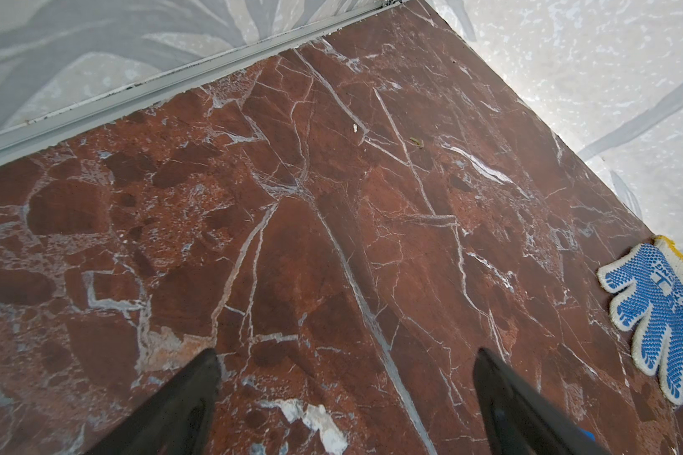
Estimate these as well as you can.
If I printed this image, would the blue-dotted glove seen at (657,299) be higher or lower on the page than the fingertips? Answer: The blue-dotted glove seen at (657,299) is higher in the image.
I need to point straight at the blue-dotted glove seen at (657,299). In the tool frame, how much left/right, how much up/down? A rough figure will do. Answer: Move 37cm right and 16cm down.
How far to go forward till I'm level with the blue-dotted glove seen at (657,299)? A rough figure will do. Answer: About 18cm, forward only.
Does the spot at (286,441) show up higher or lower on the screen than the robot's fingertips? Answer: The spot at (286,441) is lower in the 2D image.
